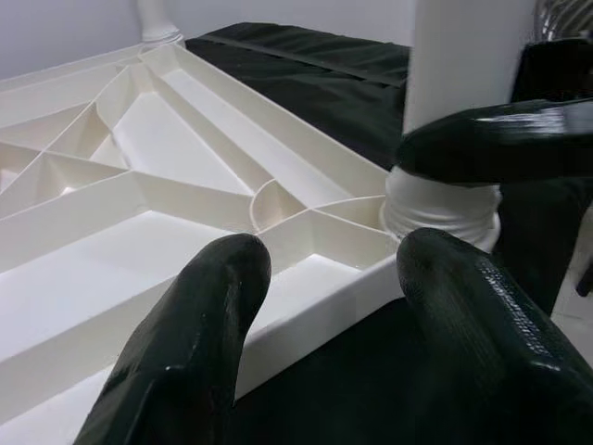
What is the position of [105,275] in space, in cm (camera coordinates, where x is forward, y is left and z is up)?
(13.7, 7.1, -2.0)

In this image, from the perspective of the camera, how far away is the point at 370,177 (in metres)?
0.14

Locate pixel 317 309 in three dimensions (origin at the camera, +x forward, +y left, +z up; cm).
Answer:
(9.2, -0.4, -2.1)

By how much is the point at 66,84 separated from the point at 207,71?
0.09m

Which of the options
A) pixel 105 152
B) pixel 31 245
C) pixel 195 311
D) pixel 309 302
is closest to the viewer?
pixel 195 311

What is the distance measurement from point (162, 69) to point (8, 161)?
137 mm

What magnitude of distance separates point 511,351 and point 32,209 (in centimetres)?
15.6

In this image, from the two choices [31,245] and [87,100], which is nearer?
[31,245]

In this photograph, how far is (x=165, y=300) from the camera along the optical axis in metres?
0.07

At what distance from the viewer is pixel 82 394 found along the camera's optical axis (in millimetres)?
101

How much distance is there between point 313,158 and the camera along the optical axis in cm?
17.4

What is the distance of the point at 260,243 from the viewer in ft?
0.33

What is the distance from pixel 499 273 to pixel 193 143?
175 millimetres

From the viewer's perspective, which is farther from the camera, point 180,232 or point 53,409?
point 180,232

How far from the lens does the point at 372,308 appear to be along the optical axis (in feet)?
0.37

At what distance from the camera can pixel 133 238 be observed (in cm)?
15.1

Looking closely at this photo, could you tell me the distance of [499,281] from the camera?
6.5cm

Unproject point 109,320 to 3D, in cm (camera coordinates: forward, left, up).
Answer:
(9.7, 4.9, -2.5)

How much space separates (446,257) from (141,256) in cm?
11.3

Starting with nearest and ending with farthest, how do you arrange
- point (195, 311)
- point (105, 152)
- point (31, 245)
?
point (195, 311)
point (31, 245)
point (105, 152)

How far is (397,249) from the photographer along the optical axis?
0.11m

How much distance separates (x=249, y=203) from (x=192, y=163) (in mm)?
69
